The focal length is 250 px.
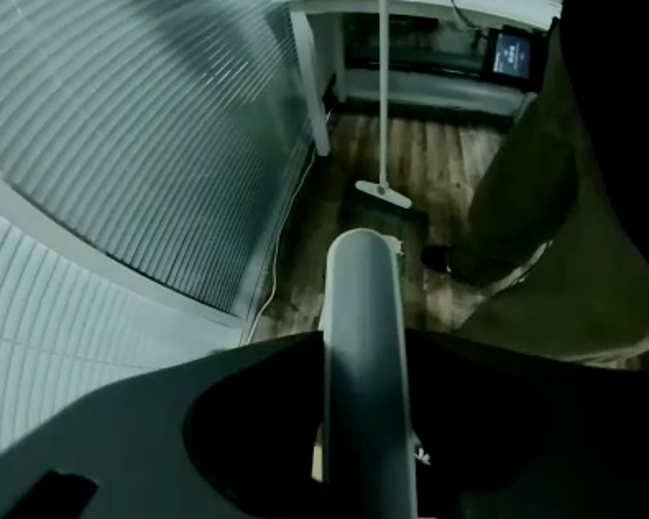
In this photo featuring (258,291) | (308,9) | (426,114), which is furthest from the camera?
(426,114)

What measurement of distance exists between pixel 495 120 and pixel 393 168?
2.868 feet

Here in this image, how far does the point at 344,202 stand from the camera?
1039mm

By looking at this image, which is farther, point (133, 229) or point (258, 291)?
point (258, 291)

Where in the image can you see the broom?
[385,50]

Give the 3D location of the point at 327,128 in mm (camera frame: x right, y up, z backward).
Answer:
(3, 715, -1243)

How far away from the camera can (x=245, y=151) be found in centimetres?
69.8

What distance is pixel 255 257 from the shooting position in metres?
0.900

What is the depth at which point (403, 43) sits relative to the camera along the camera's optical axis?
1.296 m

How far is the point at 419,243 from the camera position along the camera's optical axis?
0.929 meters

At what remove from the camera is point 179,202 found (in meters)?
0.507

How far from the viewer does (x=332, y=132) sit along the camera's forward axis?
4.023ft

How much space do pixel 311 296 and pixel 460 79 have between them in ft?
5.697

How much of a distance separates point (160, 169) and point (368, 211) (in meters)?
0.775

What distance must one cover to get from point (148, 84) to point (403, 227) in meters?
0.918

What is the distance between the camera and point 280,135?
0.880m

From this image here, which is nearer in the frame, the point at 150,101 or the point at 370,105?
the point at 150,101

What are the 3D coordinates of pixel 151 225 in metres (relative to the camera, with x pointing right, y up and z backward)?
(-0.338, 0.055, -0.444)
